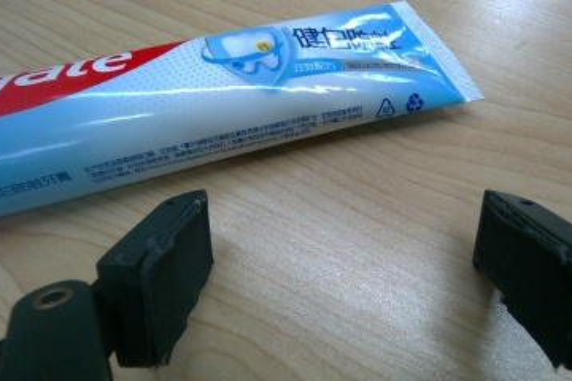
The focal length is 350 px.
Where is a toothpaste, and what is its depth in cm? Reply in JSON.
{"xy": [91, 124], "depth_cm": 9.2}
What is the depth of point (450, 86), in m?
0.122
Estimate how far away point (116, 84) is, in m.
0.095
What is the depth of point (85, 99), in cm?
9.2
